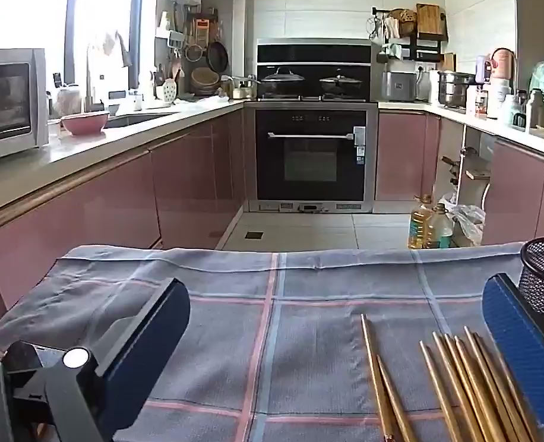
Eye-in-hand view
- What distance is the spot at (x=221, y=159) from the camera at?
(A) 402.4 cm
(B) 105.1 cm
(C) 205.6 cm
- C
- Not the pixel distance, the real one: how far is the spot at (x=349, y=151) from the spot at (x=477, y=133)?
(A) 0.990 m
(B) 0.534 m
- A
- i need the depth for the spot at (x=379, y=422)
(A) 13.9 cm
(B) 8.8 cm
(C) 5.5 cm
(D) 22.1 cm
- D
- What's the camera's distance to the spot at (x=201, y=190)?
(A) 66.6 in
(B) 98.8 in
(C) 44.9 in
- A
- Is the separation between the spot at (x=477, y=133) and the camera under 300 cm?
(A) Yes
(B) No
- A
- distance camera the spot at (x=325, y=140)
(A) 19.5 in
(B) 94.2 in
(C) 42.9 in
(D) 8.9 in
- B
